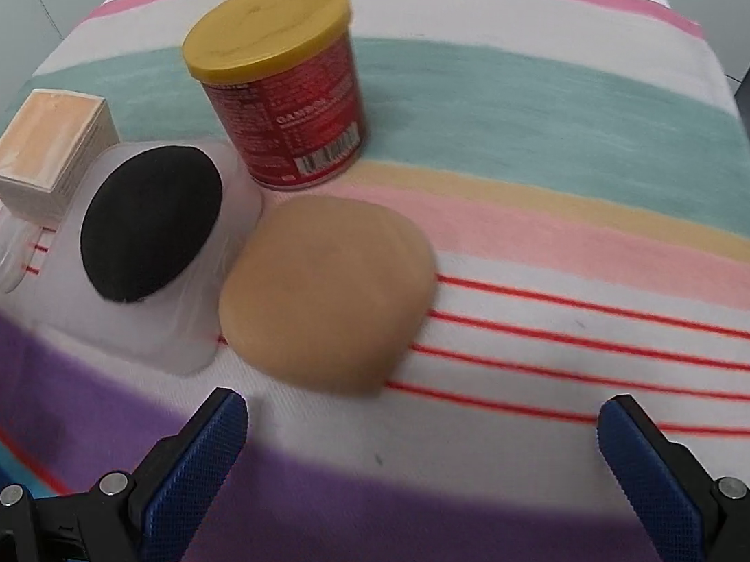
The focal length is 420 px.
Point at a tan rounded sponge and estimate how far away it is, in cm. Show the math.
Pixel: (332, 285)
Opposite edges: (284, 381), (373, 204)
Apparent size = √((373 - 284)² + (381 - 204)²) = 198 px
Physical size ≈ 5.9 cm
Depth = focal length · physical size / apparent size = 420 · 5.9 / 198 = 12.5 cm
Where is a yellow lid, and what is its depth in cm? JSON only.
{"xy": [274, 25], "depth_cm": 10.6}
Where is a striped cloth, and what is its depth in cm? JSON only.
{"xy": [431, 554], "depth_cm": 9.9}
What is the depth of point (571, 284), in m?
0.132
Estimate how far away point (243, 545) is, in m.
0.099
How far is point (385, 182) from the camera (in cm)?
15.2
